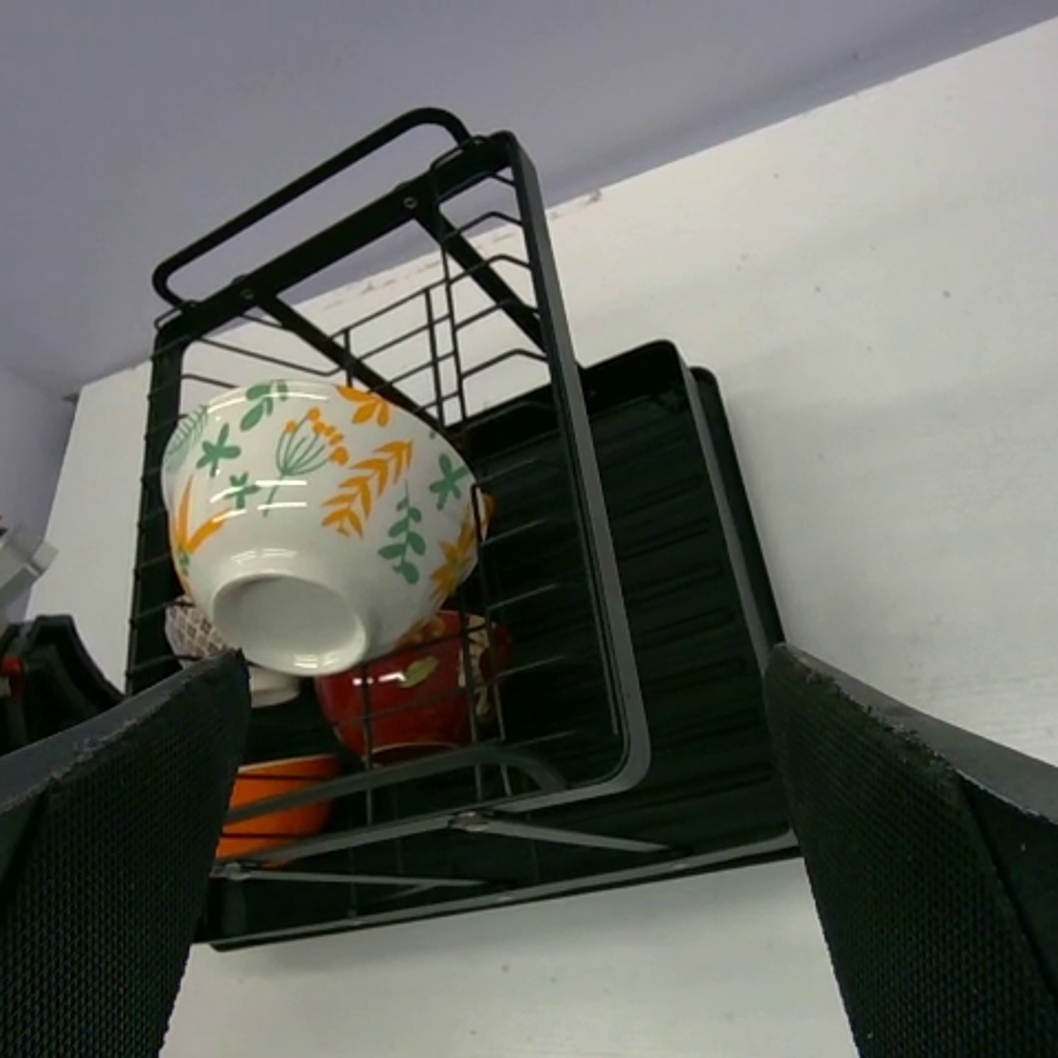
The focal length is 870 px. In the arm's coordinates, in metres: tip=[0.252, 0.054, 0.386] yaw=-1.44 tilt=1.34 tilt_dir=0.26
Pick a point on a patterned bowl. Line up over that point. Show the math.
Patterned bowl: at (325, 512)
Going straight down, the gripper lands at: (873, 841)
Offset right in the picture: about -0.095 m
Offset up in the picture: about 0.072 m
Picture right, in the arm's axes = (cos(yaw), sin(yaw)) = (cos(-1.44), sin(-1.44)) = (0.130, -0.991)
Picture up, in the arm's axes = (-sin(yaw), cos(yaw)) = (0.991, 0.130)
Move = offset right * picture right + offset up * picture up = -0.095 * (0.130, -0.991) + 0.072 * (0.991, 0.130) = (0.059, 0.104) m
Target = tip + move = (0.252, 0.054) + (0.059, 0.104) = (0.311, 0.158) m
Length of the move = sqrt(0.059^2 + 0.104^2) = 0.120 m
Lined up before the move (within 0.02 m)? 0.120 >= 0.02, so no
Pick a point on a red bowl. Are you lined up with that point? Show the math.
Red bowl: at (413, 693)
Going straight down, the gripper lands at: (873, 841)
Offset right in the picture: about -0.197 m
Offset up in the picture: about 0.073 m
Picture right, in the arm's axes = (cos(yaw), sin(yaw)) = (cos(-1.44), sin(-1.44)) = (0.130, -0.991)
Picture up, in the arm's axes = (-sin(yaw), cos(yaw)) = (0.991, 0.130)
Move = offset right * picture right + offset up * picture up = -0.197 * (0.130, -0.991) + 0.073 * (0.991, 0.130) = (0.047, 0.205) m
Target = tip + move = (0.252, 0.054) + (0.047, 0.205) = (0.299, 0.259) m
Length of the move = sqrt(0.047^2 + 0.205^2) = 0.210 m
Lined up (within 0.02 m)? 0.210 >= 0.02, so no
